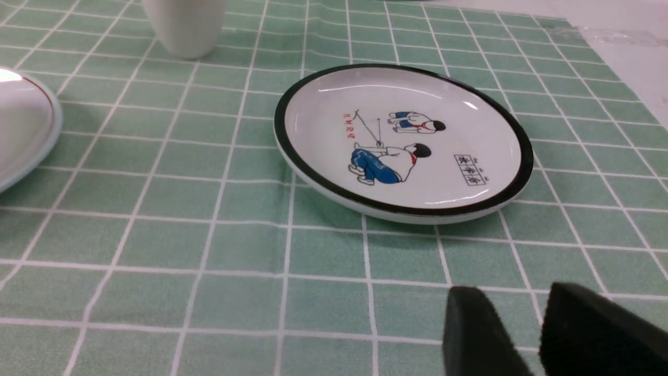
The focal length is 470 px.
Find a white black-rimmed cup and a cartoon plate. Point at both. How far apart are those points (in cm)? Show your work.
White black-rimmed cup: at (182, 26), depth ~ 40.7 cm
Cartoon plate: at (402, 141), depth ~ 37.3 cm
Offset in the image plane ~ 21.0 cm
Depth offset = 40.7 - 37.3 = 3.4 cm
Distance = sqrt(offset in the image plane**2 + depth offset**2) = sqrt(21.0**2 + 3.4**2) = 21.3 cm
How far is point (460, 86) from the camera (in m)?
0.411
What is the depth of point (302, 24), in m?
0.521
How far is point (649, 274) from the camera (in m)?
0.306
